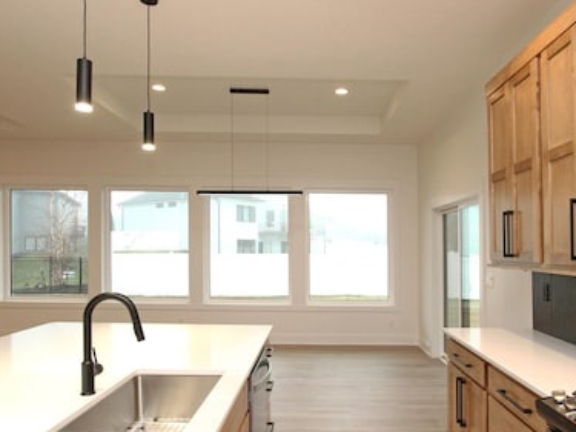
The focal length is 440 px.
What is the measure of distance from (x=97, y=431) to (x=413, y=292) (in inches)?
207

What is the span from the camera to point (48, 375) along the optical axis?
179 centimetres

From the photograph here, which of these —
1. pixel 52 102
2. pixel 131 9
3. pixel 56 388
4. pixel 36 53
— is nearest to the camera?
pixel 56 388

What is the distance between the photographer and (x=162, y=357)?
6.91 ft

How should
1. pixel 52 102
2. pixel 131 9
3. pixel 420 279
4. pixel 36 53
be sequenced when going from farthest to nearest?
pixel 420 279
pixel 52 102
pixel 36 53
pixel 131 9

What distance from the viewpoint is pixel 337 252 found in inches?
254

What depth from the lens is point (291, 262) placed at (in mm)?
6410

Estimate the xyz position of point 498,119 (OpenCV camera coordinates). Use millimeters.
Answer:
(1340, -607, 2724)

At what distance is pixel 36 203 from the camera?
6868mm

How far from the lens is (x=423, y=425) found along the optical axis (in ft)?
10.8

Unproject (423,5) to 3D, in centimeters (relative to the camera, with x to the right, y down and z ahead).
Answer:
(87, -132, 281)

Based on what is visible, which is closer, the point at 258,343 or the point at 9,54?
the point at 258,343

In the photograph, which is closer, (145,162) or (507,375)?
(507,375)

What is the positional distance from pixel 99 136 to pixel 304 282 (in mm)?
3490

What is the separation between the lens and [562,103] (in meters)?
2.01

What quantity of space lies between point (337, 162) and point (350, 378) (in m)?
3.13

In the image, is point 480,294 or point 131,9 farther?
point 480,294

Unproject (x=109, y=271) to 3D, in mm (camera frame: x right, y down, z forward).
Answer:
(-2611, 843, 6649)

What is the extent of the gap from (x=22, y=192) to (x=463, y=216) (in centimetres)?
627

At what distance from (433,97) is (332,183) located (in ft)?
7.44

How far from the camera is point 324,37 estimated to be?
3264mm

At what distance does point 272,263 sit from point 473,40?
13.7 feet

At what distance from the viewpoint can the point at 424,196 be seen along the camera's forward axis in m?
5.92
